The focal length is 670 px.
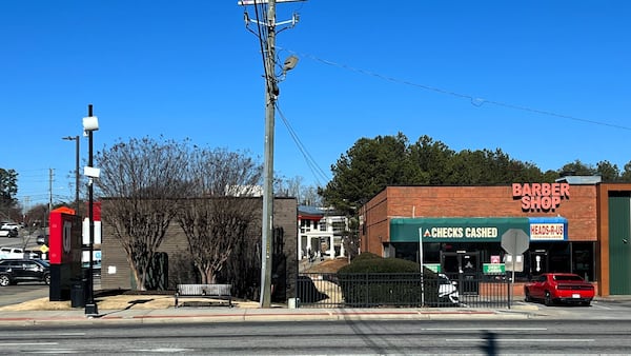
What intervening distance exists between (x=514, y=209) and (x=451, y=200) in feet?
11.9

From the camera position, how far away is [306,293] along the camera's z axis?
76.2 ft

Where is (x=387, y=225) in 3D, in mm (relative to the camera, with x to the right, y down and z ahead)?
(4128, 2742, 38250)

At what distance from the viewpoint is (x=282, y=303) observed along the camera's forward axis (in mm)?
28516

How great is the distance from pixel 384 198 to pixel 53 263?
21042mm

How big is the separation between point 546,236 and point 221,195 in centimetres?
1973

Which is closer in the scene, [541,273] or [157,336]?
[157,336]

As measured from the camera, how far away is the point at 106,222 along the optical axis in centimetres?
2941

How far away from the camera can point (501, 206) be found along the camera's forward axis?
3781cm

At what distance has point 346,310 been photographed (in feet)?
70.9

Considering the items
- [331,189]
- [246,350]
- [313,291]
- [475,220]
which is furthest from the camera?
[331,189]

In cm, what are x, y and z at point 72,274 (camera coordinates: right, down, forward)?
(-917, 362, 2514)

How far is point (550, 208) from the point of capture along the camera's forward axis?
37.8 metres

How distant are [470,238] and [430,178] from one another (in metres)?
32.8

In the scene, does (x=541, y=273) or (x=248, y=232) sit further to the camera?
(x=541, y=273)

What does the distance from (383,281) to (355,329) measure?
616cm

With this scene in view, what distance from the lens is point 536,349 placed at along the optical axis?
1300 centimetres

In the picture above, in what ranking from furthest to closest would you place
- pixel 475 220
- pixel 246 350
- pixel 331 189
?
pixel 331 189
pixel 475 220
pixel 246 350

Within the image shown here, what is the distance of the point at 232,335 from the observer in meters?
15.4

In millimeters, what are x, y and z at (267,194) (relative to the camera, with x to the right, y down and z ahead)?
(-1611, 549, 22469)

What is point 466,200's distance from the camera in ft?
124

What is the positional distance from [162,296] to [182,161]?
5.95m
